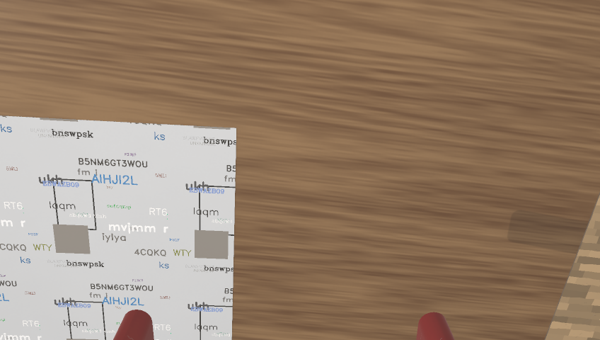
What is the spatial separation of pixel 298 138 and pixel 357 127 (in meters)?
0.025

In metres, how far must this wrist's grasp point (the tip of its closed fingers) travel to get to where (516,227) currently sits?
0.156

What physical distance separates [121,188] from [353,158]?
10.1 centimetres

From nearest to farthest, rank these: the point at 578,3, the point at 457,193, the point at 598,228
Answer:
the point at 578,3
the point at 457,193
the point at 598,228

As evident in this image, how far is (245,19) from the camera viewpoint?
0.197 m

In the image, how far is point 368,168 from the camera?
222 mm

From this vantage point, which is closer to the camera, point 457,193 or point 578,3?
point 578,3

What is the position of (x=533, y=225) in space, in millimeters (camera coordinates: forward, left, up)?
(235, -108, -26)

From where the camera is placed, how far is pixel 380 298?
0.246 m

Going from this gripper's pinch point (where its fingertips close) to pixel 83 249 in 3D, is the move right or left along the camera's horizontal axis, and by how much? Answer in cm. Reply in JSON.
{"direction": "left", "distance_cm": 9.5}

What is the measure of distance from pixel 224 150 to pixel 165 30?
5.4cm

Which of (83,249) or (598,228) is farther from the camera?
(598,228)

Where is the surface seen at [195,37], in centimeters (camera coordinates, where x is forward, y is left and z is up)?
(19.9, 4.1, 5.2)

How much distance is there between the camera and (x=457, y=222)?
23.3cm

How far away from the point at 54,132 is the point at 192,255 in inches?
3.12

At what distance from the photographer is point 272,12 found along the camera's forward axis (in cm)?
19.7

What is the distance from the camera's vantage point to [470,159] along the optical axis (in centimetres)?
22.2

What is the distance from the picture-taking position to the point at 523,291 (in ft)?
0.814

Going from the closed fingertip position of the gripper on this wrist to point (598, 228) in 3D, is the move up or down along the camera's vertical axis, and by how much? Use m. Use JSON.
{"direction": "down", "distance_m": 0.075}

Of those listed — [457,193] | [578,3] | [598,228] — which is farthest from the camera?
[598,228]

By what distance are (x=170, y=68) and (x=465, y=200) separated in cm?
14.0

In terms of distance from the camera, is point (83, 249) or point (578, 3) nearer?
point (578, 3)

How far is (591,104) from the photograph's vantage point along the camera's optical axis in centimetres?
21.5

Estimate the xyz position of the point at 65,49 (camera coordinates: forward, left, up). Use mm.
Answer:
(199, 92, 47)

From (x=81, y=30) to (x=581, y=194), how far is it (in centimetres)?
22.4

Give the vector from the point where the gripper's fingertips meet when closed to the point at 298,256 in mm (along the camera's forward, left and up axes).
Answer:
(117, -3, -1)

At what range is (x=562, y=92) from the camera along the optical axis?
8.37 inches
